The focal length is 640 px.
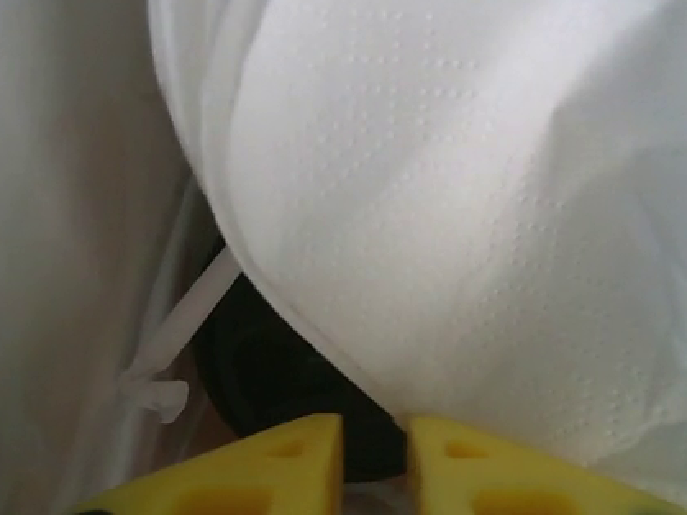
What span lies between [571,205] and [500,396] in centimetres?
2.9

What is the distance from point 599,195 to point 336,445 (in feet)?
0.156

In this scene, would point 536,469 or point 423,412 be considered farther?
point 423,412

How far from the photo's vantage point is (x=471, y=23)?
0.081 meters

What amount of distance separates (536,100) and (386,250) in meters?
0.028

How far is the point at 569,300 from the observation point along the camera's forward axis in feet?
0.276

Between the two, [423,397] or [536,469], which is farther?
[423,397]

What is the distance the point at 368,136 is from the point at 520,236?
0.024 meters

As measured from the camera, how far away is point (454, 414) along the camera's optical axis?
0.096m

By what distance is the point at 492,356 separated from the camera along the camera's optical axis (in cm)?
9.0

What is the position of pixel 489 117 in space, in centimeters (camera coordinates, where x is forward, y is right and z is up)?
(8.2, 1.9, 1.8)

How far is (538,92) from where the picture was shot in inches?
3.14

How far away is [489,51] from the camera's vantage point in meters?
0.081

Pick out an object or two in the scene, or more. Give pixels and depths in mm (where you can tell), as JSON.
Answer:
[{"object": "white napkin", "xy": [497, 150], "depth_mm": 82}, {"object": "round black lid", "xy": [271, 371]}]

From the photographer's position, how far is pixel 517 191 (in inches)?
3.24

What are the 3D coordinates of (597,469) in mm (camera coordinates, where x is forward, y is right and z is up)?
(88, 35, -29)

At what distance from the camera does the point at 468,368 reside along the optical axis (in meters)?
0.092
